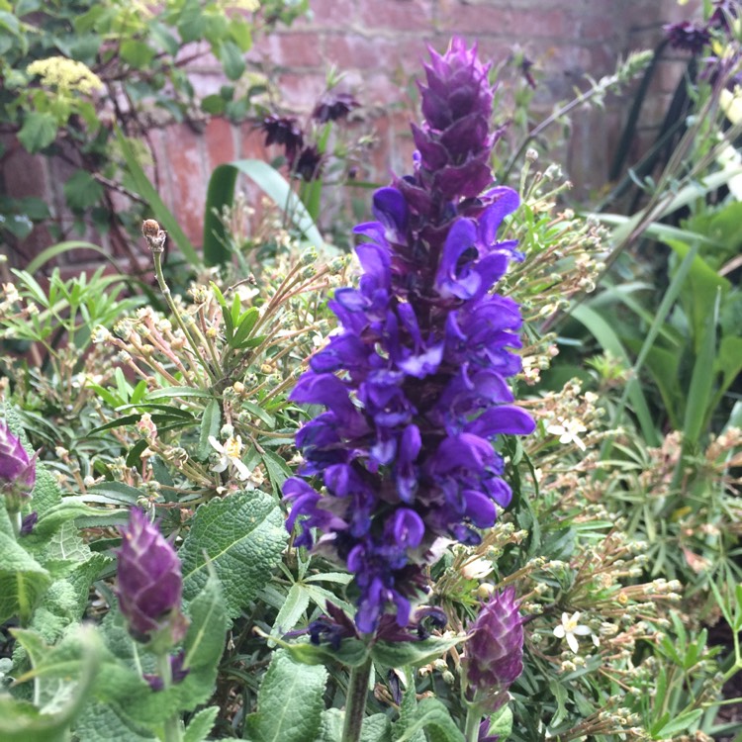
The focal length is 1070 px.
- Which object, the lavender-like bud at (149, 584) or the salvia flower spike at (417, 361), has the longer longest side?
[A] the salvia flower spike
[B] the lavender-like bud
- [A]
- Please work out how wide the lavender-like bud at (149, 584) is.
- 12 mm.
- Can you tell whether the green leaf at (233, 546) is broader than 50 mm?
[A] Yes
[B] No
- [B]
